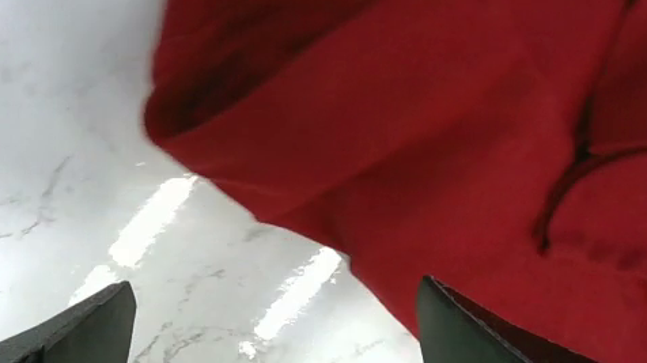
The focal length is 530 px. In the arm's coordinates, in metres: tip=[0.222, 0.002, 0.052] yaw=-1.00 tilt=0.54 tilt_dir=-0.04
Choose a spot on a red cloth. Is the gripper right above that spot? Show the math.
Red cloth: at (450, 90)
Going straight down, the gripper lands at: (228, 226)
Gap right in the image ≈ 0.072 m
Gap up in the image ≈ 0.046 m
Image right, in the arm's axes = (cos(yaw), sin(yaw)) = (cos(-1.00), sin(-1.00)) = (0.540, -0.841)
Image up, in the arm's axes = (-sin(yaw), cos(yaw)) = (0.841, 0.540)
Move = gap right · image right + gap up · image up = 0.072 · (0.540, -0.841) + 0.046 · (0.841, 0.540) = (0.078, -0.036) m
Target = tip + move = (0.222, 0.002) + (0.078, -0.036) = (0.300, -0.034) m
Distance to move = √(0.078² + (-0.036)²) = 0.086 m
Lined up (within 0.02 m)? 0.086 ≥ 0.02, so no
